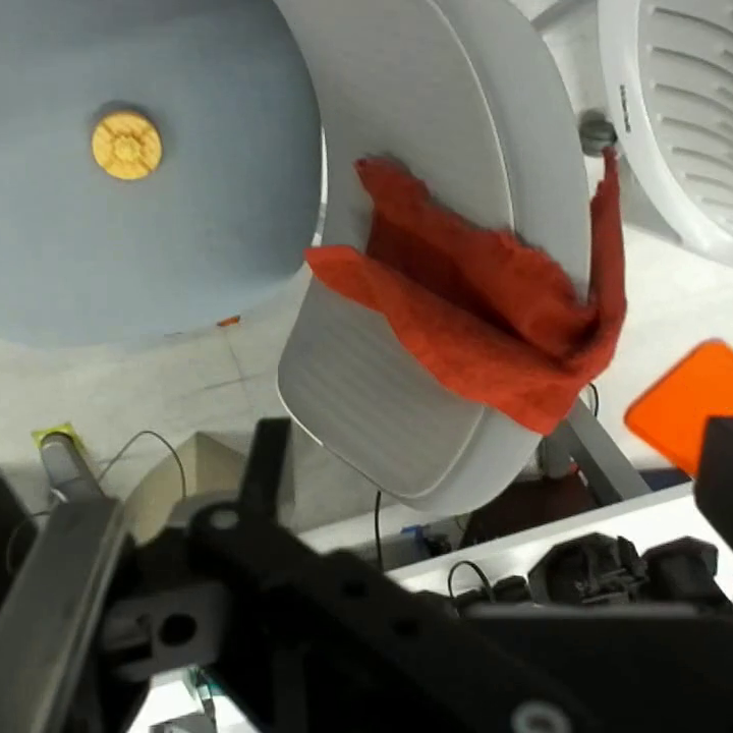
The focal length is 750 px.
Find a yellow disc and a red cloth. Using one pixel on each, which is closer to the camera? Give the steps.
Yellow disc: at (125, 135), depth ~ 80.5 cm
Red cloth: at (483, 308), depth ~ 55.3 cm
Compare the depths: 55.3 < 80.5
Answer: red cloth
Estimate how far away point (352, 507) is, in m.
1.80
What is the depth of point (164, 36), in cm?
78.0
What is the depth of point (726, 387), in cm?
174.9
